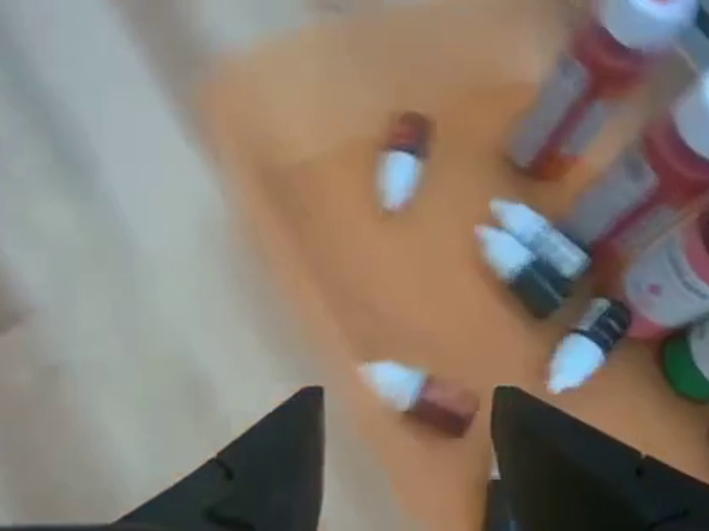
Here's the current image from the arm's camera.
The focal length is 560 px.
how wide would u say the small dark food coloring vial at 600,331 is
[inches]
Roughly 0.7 inches
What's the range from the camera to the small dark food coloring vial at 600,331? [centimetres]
Roughly 23.0 centimetres
